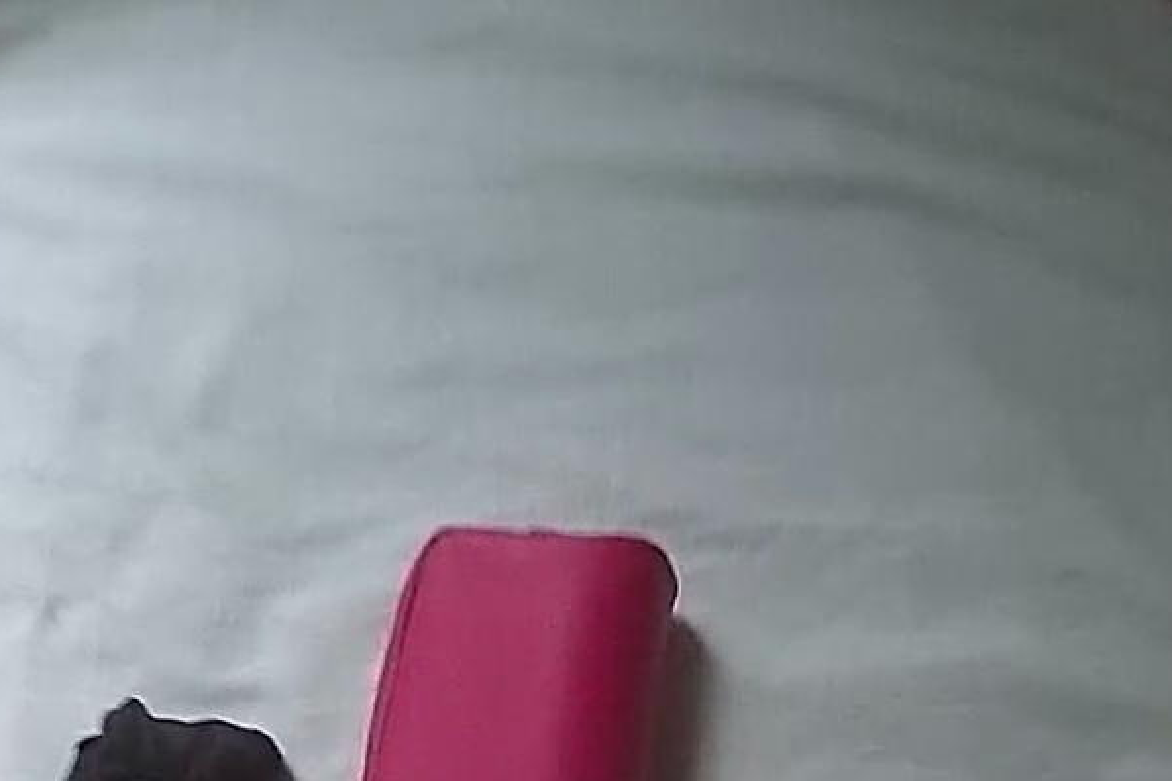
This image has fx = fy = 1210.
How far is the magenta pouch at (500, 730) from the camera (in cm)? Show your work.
True span ≈ 6.6 cm
Edges: (370, 713), (654, 752)
Span in pixels = √((654 − 370)² + (752 − 713)²) = 287 px
Distance = focal length × true span / span in pixels = 1210 × 6.6 / 287 = 27.8 cm
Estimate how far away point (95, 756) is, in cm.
29.9
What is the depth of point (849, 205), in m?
0.372
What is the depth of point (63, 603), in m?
0.344
